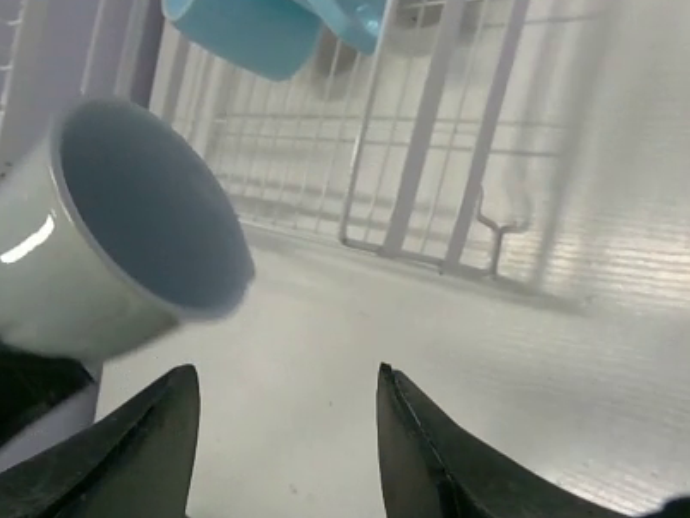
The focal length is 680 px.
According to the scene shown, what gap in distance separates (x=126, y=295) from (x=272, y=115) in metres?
0.473

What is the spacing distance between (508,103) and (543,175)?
0.060m

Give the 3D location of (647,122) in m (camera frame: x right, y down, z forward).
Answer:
(0.169, -0.076, 0.389)

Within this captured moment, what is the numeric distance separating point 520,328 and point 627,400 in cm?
7.7

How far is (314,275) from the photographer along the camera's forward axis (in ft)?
1.875

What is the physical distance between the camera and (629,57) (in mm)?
403

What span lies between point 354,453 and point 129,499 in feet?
1.414

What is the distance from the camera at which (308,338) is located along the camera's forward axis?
0.565 meters

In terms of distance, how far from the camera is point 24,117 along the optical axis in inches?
17.81

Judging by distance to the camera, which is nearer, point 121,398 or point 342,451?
point 342,451

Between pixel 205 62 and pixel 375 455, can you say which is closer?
pixel 375 455

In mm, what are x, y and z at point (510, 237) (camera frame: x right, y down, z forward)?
(106, -13, 440)

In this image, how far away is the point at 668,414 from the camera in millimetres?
354

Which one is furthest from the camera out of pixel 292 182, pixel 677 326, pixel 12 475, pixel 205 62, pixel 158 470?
pixel 205 62

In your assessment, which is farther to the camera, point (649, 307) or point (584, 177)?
point (584, 177)

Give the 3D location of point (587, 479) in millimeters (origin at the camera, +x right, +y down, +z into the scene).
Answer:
(136, 124, 378)

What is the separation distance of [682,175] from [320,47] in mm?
344

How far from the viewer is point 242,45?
522 mm

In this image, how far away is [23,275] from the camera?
20.4 centimetres

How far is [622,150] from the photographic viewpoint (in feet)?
1.301

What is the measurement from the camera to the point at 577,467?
15.07 inches

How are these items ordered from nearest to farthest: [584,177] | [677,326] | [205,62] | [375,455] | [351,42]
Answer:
[677,326]
[584,177]
[351,42]
[375,455]
[205,62]

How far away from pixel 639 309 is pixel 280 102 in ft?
1.275
